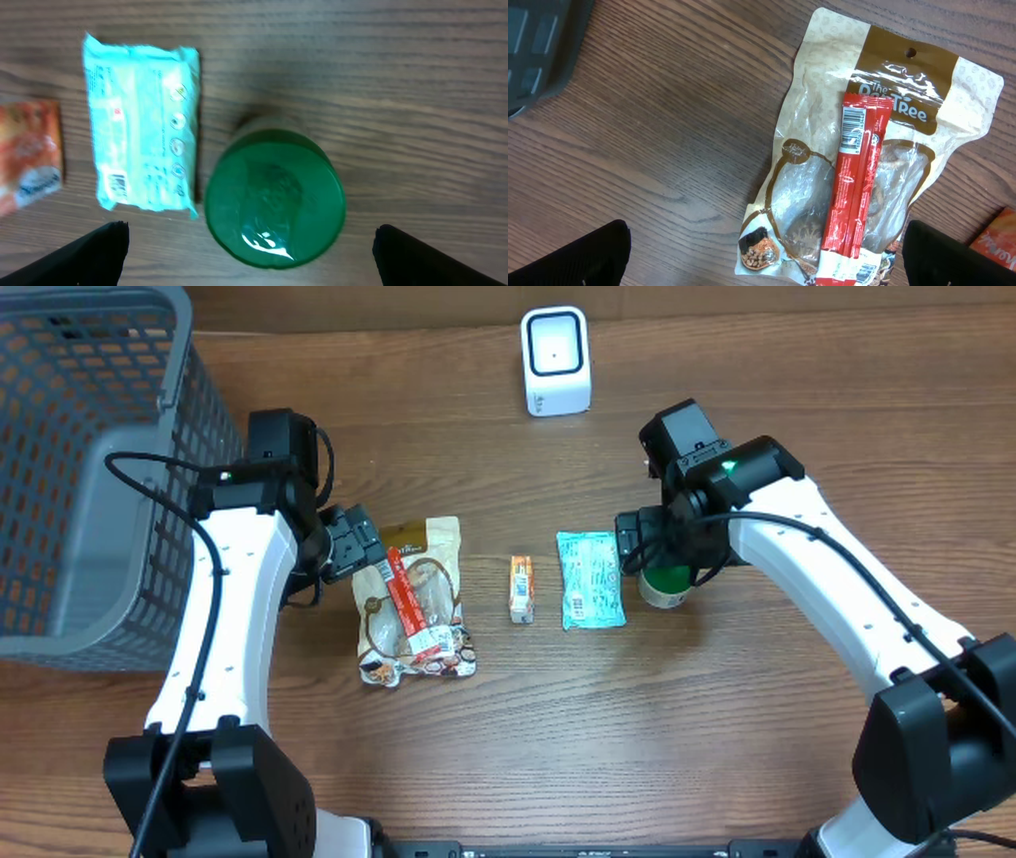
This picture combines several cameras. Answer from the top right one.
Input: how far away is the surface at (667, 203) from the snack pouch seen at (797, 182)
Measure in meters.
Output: 0.127 m
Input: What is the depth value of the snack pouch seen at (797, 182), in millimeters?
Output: 217 mm
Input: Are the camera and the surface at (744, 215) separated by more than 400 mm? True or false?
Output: false
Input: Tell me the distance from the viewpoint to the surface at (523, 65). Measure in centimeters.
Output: 15.5 cm
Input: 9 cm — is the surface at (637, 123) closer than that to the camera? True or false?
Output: false
